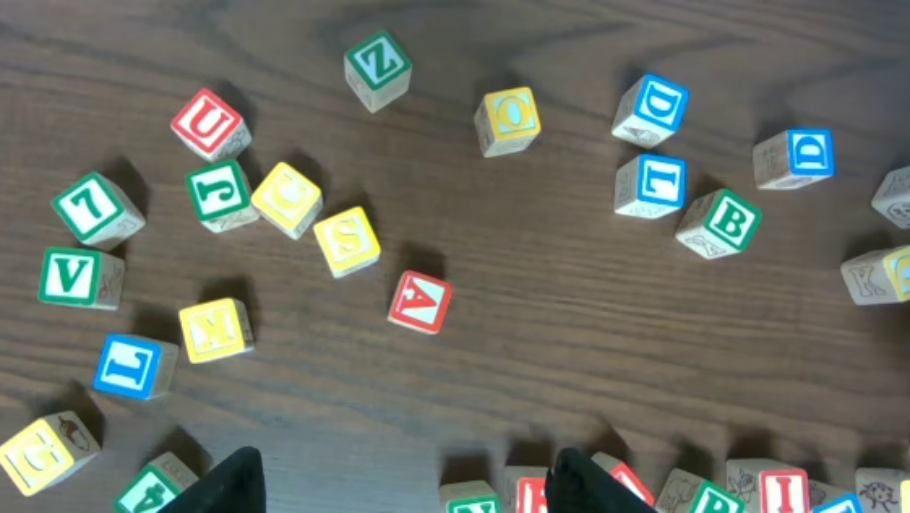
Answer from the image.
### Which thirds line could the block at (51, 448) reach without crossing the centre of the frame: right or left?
left

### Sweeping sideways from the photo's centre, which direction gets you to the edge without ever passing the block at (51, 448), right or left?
right

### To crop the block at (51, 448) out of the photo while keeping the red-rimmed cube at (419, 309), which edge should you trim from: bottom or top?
bottom

